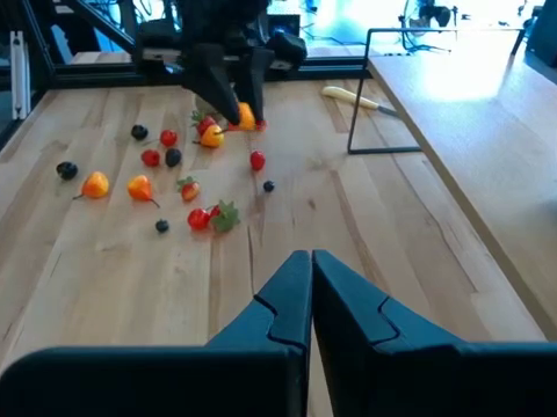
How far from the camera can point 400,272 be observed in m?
0.403

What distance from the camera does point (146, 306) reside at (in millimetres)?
367

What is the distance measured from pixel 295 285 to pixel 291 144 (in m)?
0.516

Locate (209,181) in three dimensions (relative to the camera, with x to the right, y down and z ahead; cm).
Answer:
(-9.4, -3.7, 51.3)

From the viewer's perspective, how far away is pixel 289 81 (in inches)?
29.41

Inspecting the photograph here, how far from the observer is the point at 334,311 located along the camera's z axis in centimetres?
8.2

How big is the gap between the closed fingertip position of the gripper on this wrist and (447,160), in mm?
244

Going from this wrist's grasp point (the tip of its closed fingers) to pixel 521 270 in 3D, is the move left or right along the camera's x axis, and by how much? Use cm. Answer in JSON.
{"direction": "right", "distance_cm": 13.5}

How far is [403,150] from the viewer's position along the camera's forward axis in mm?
573

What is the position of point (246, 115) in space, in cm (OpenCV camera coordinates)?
(-3.1, -9.1, 36.8)

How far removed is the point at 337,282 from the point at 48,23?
817 millimetres

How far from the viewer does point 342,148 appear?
1.885ft

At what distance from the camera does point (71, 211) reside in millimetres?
466

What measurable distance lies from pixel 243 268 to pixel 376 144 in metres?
0.311

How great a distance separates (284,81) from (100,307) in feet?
1.801

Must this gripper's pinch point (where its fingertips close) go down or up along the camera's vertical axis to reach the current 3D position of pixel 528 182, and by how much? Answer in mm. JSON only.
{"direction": "up", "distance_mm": 39}

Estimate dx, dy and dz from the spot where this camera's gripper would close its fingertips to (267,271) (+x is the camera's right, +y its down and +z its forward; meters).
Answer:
(-0.023, 0.049, 0.293)

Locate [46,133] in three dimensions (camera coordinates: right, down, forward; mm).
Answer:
(-368, -119, 596)

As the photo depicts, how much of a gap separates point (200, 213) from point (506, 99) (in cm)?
35.6

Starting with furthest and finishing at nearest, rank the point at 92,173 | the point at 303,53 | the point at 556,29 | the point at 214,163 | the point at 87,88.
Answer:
the point at 556,29, the point at 87,88, the point at 214,163, the point at 92,173, the point at 303,53

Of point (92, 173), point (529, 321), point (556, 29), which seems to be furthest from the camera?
point (556, 29)

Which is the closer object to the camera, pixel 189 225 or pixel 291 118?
pixel 189 225

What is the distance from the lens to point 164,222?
0.442 metres

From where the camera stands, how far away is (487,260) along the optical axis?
0.417m

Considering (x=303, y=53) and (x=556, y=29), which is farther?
(x=556, y=29)

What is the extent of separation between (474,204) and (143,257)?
1.074 ft

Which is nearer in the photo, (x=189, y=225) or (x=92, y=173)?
(x=189, y=225)
